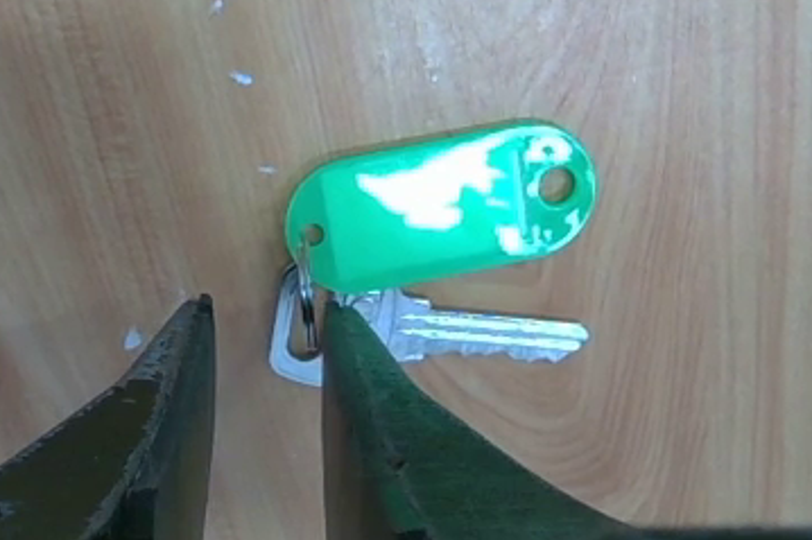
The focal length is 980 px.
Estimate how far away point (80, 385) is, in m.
0.165
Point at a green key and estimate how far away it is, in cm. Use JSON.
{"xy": [424, 211], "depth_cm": 15.3}
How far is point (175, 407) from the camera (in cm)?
10.1
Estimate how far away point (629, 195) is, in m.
0.157
